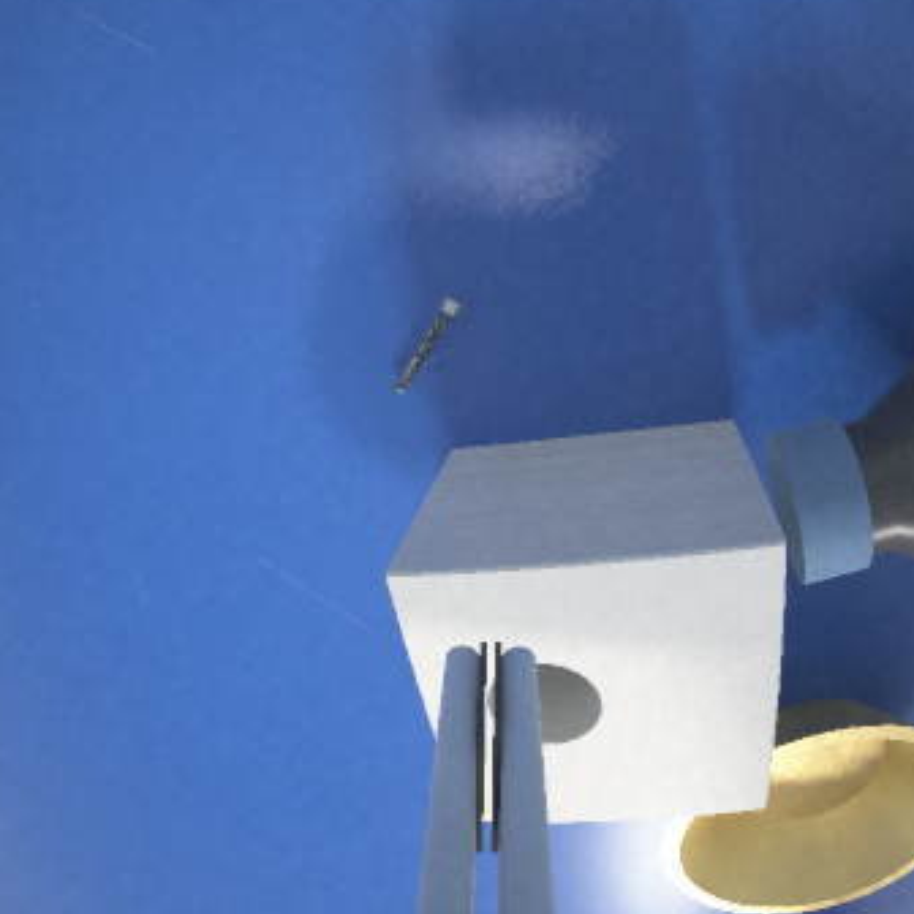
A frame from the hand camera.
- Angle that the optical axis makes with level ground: 63 degrees
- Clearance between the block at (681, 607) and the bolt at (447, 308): 1.8 centimeters
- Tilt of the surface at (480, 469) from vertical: 0 degrees
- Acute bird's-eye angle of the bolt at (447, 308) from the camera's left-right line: 58 degrees
